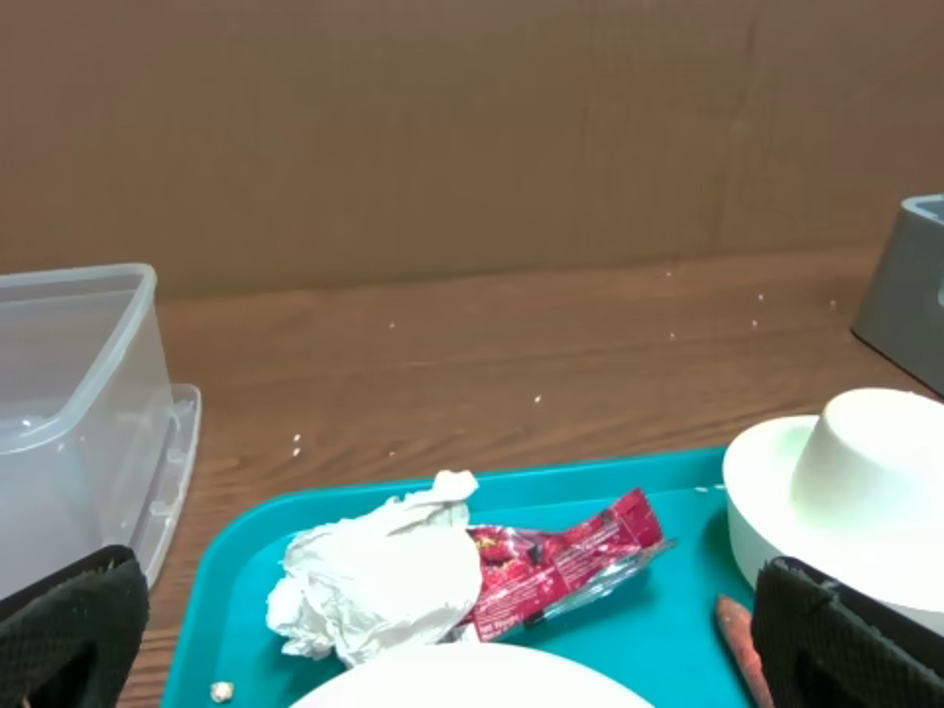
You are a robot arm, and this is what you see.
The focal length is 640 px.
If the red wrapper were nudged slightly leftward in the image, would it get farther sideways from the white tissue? No.
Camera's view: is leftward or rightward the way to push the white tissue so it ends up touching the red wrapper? Rightward.
